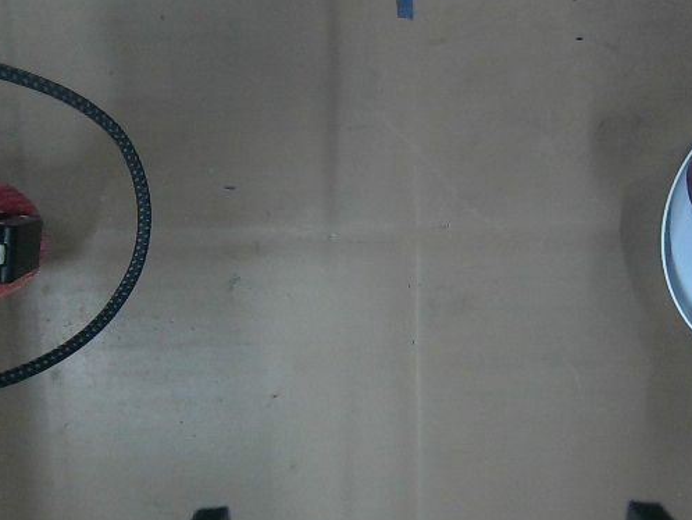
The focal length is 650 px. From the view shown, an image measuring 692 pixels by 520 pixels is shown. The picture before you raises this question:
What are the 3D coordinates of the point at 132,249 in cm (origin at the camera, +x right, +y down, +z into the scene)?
(-13.9, -0.7, 43.0)

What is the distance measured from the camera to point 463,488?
43.4 centimetres

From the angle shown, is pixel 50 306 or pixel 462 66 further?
pixel 50 306

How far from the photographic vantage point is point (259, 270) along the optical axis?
426mm

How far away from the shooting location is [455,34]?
0.402m

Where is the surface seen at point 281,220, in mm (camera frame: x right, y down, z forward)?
(-42, -25, 422)

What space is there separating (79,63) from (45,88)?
1.07 inches

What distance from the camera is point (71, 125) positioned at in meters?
0.423

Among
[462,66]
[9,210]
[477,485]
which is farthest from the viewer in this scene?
[477,485]

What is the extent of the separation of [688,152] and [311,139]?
0.238m

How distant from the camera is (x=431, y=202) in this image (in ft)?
1.360

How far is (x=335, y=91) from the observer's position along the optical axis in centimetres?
41.1

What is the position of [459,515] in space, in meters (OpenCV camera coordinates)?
(0.078, 0.176, 0.436)

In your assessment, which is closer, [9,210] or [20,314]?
[9,210]

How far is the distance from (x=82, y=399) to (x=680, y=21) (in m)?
0.456

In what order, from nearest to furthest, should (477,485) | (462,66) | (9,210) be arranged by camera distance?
1. (9,210)
2. (462,66)
3. (477,485)

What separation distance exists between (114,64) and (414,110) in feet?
0.625

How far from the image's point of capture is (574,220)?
0.410 metres

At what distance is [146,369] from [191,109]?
17.4 centimetres

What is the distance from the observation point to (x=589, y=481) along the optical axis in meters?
0.428

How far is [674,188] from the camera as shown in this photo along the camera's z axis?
0.390 m

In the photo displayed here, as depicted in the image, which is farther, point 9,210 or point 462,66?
point 462,66

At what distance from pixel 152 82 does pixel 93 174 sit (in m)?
0.070
